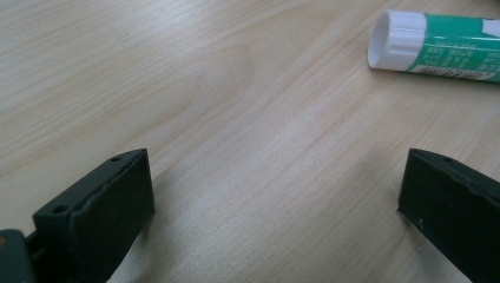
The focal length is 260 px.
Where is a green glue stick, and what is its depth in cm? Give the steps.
Position in the image: (422, 44)
Edges: (433, 74), (439, 15)
Size in pixels = √((439 − 433)² + (74 − 15)²) = 59 px
Real size ≈ 2.4 cm
Depth = focal length × real size ÷ size in pixels = 260 × 2.4 ÷ 59 = 10.6 cm
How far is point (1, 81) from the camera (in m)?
0.126
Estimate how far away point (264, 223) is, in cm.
9.6
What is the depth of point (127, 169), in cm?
7.1
